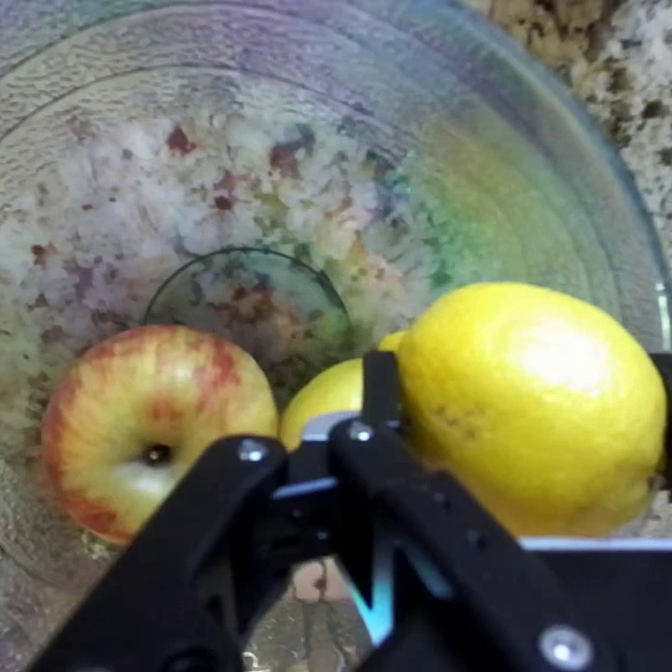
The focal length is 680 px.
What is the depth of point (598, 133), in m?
0.191
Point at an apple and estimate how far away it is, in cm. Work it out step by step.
Pixel: (166, 390)
Edges: (52, 486), (241, 349)
Size in pixels = √((241 − 52)² + (486 − 349)²) = 233 px
Real size ≈ 7.8 cm
Distance from the camera = focal length × real size ÷ size in pixels = 680 × 7.8 ÷ 233 = 22.8 cm
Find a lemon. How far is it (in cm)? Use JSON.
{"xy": [531, 384], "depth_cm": 13.8}
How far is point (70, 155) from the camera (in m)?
0.260
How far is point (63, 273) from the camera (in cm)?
27.6
